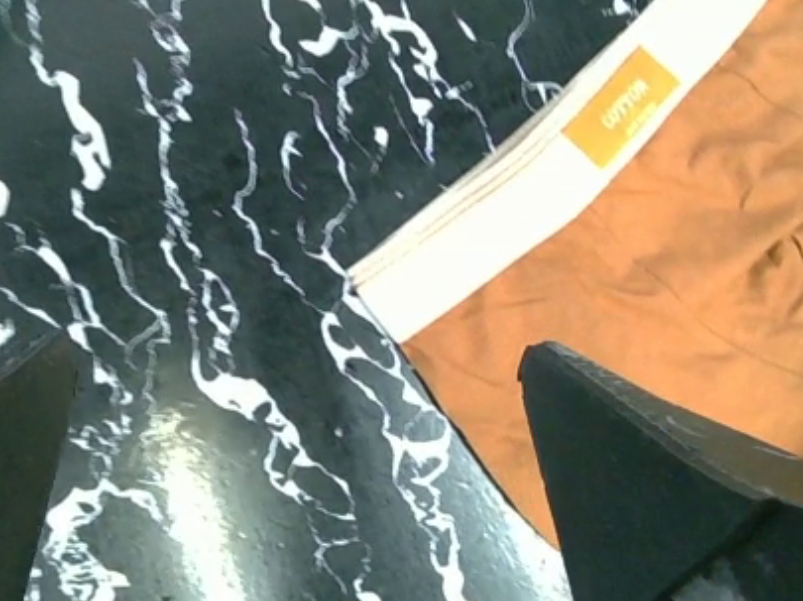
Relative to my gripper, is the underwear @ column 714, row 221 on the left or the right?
right
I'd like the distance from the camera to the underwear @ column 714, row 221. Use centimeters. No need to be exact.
31
